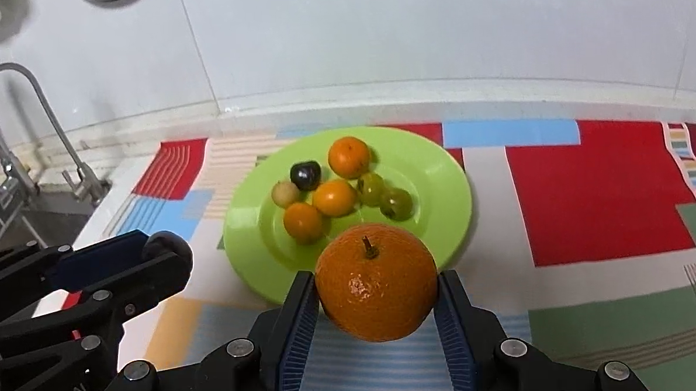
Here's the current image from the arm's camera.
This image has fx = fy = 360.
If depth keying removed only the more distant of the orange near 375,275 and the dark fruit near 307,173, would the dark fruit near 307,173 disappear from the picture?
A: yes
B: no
A: yes
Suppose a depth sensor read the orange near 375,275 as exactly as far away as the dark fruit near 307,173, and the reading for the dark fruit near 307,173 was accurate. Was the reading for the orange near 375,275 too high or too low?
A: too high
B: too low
A: too high
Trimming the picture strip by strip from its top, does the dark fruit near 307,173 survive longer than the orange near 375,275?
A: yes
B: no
B: no
